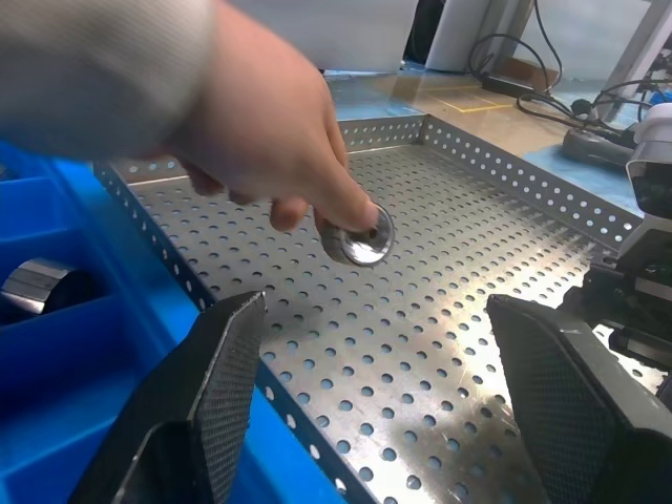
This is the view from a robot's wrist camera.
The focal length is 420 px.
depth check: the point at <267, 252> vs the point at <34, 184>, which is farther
The more distant is the point at <267, 252>.
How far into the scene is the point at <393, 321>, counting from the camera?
Maybe 0.252 metres.
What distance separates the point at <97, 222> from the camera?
Roughly 0.184 metres from the viewpoint.
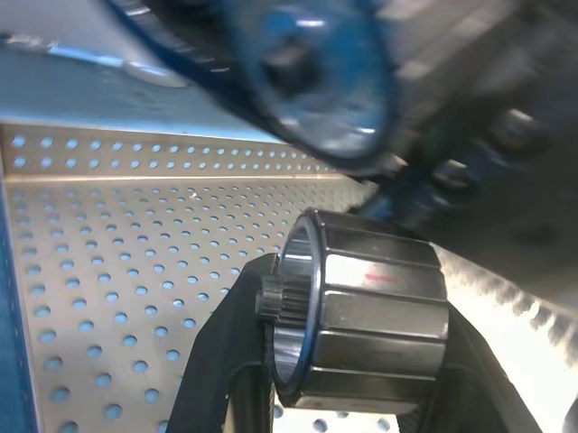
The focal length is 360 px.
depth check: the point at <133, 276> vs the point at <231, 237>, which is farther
The more distant is the point at <231, 237>.
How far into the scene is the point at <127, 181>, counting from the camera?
Maybe 0.276 metres.
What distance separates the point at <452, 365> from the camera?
Roughly 0.062 metres from the viewpoint.
